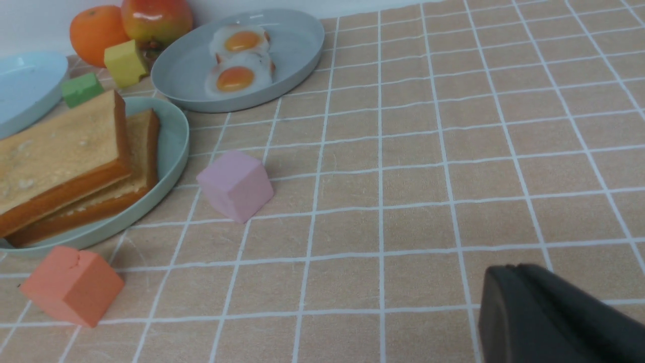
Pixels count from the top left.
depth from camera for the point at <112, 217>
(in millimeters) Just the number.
361
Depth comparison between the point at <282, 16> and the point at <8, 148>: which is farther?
point at <282, 16>
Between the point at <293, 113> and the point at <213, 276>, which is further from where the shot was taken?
point at <293, 113>
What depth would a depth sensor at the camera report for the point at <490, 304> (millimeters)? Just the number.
96
